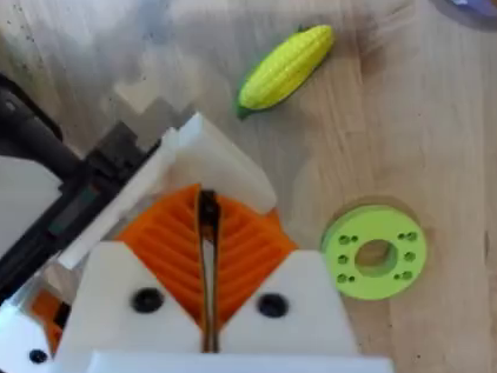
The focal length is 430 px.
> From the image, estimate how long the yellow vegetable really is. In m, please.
It comes to about 0.092 metres.
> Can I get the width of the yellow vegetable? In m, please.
roughly 0.033 metres
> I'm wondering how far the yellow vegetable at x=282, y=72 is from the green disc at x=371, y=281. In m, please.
Somewhere around 0.205 metres.
